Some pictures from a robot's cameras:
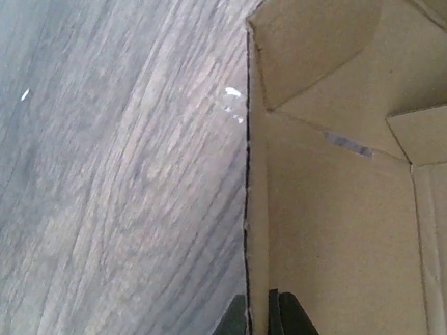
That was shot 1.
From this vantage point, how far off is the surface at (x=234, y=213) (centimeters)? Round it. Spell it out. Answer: twenty-three centimetres
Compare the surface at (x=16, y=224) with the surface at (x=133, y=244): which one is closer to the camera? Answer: the surface at (x=133, y=244)
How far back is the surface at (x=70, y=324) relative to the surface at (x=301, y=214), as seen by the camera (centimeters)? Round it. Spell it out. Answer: nineteen centimetres
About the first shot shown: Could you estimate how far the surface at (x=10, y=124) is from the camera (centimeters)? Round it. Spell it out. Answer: forty centimetres
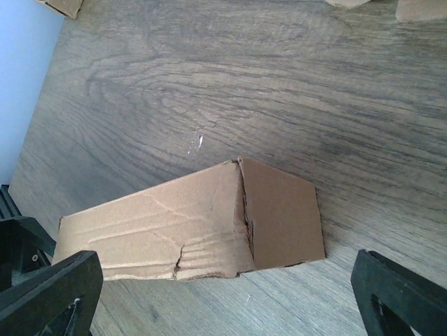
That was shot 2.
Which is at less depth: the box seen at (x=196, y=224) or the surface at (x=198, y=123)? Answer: the box seen at (x=196, y=224)
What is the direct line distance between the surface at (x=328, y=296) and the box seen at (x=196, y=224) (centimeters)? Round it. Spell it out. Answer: eleven centimetres
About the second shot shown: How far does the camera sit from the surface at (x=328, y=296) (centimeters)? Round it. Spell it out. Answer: eighteen centimetres
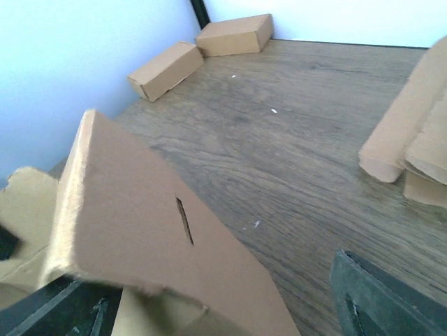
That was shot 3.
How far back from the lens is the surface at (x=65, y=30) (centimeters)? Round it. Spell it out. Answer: sixty-one centimetres
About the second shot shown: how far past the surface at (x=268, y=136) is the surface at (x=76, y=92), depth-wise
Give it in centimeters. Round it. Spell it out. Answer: twenty-four centimetres
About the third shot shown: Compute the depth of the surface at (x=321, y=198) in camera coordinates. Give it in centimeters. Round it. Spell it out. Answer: thirty-six centimetres
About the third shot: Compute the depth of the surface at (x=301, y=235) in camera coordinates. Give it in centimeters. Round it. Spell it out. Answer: thirty-three centimetres
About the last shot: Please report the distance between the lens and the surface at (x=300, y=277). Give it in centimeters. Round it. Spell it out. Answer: thirty centimetres
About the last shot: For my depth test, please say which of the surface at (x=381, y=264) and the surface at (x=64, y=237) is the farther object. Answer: the surface at (x=381, y=264)
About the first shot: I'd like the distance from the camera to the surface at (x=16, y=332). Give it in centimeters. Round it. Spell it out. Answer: thirty-eight centimetres
